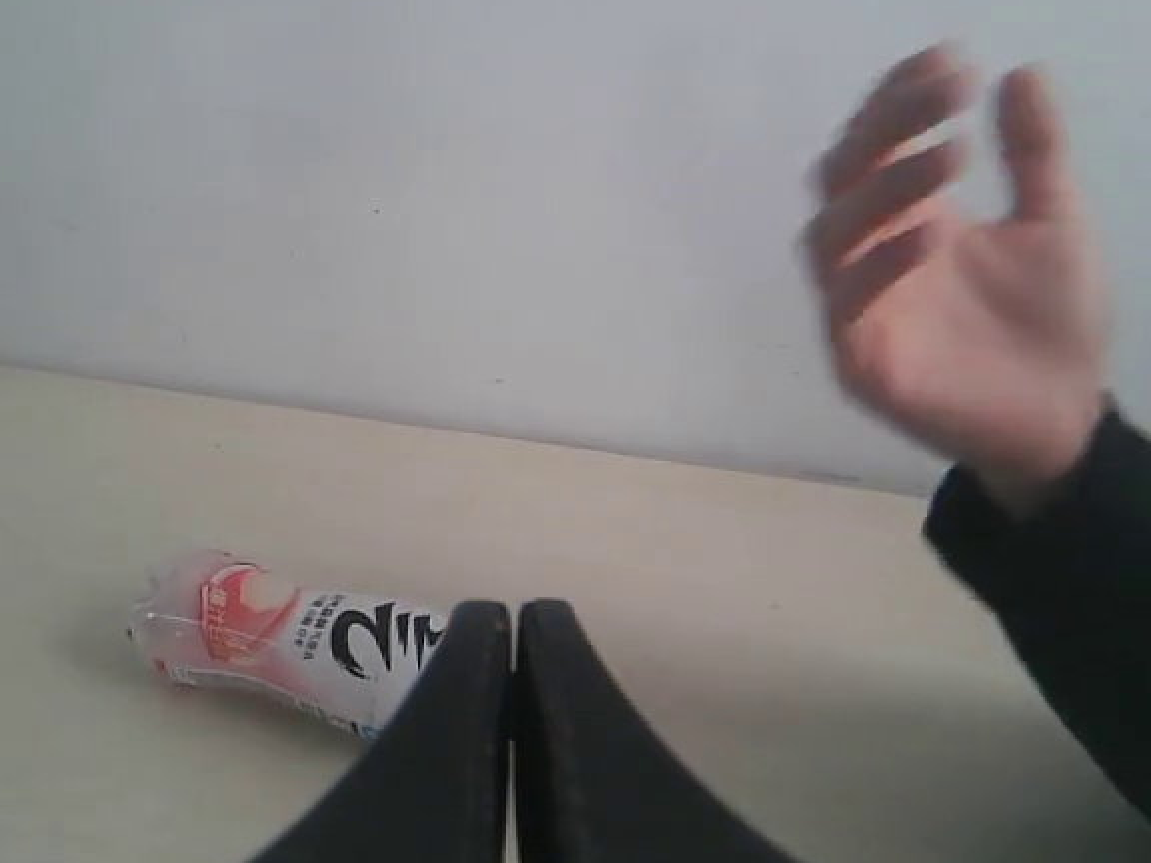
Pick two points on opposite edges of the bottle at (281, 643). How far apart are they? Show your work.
Physical size ≈ 5.2 cm
Edge pixels: (268, 693), (297, 587)
Apparent size = √((297 − 268)² + (693 − 587)²) = 110 px
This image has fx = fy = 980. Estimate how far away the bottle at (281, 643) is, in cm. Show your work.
Distance from the camera = focal length × physical size ÷ apparent size = 980 × 5.2 ÷ 110 = 46.3 cm
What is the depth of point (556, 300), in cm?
65.9
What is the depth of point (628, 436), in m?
0.714
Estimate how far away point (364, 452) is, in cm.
70.0
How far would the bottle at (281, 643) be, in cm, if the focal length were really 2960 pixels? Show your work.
Distance from the camera = focal length × physical size ÷ apparent size = 2960 × 5.2 ÷ 110 = 139.9 cm
